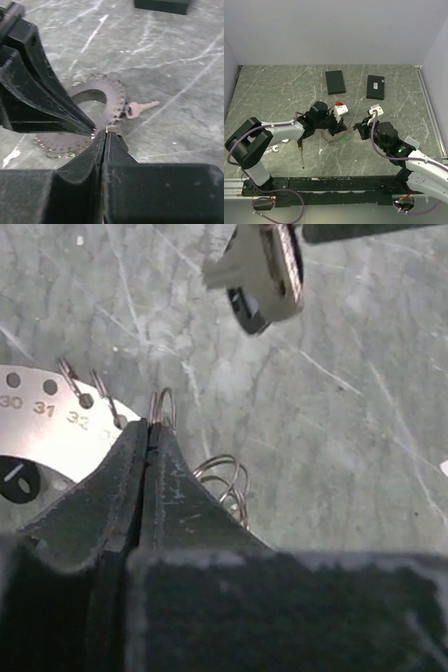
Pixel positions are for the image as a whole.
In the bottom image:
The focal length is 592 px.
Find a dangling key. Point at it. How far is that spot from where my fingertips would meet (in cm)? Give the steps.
Where the fingertips would meet: pixel (151, 436), depth ~ 14.9 cm
Dangling key: pixel (264, 268), depth ~ 10.8 cm
Ahead = object depth - fingertip depth = 10.8 - 14.9 = -4.1 cm
Right of the fingertips ~ 2.2 cm
Down from the fingertips ~ -3.5 cm
Distance = sqrt(ahead**2 + right**2 + down**2) = sqrt((-4.1)**2 + 2.2**2 + (-3.5)**2) = 5.8 cm
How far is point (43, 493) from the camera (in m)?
0.215
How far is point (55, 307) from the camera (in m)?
0.235
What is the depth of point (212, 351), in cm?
24.1
